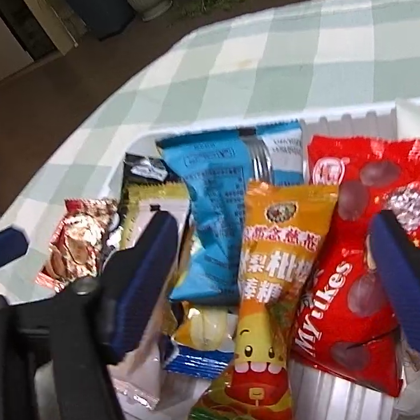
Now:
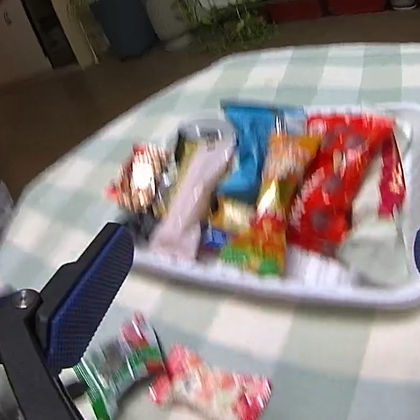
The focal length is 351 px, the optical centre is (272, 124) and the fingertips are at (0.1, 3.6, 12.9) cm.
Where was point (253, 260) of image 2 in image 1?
out of view
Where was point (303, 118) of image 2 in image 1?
[299, 138]
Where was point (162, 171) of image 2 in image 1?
[106, 229]
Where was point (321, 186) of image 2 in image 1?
[346, 294]
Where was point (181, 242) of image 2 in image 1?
[132, 378]
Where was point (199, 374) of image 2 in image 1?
out of view
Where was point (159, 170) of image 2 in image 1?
[103, 227]
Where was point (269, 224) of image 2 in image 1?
[258, 386]
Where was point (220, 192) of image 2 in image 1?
[178, 298]
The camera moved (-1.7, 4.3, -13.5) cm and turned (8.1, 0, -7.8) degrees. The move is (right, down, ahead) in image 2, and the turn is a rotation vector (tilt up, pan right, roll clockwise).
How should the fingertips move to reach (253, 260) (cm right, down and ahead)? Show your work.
In image 1: out of view, so can't triangulate
Depth by eye ~ 21.8 cm
Right of the camera ~ -1.3 cm
Down from the camera ~ 9.0 cm
From the fingertips = (right, down, depth) - fingertips = (-1.3, 9.0, 21.8) - (0.1, 3.6, 12.9) = (-1.4, 5.4, 8.9) cm
If I closed now, would that point be between the fingertips? no
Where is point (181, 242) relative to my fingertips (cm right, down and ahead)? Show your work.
In image 1: (132, 378)
Lens distortion: too large to triangulate
Depth by eye ~ 25.8 cm
Right of the camera ~ -7.2 cm
Down from the camera ~ 9.3 cm
From the fingertips = (right, down, depth) - fingertips = (-7.2, 9.3, 25.8) - (0.1, 3.6, 12.9) = (-7.3, 5.7, 12.9) cm
If I closed now, would that point be between the fingertips? no
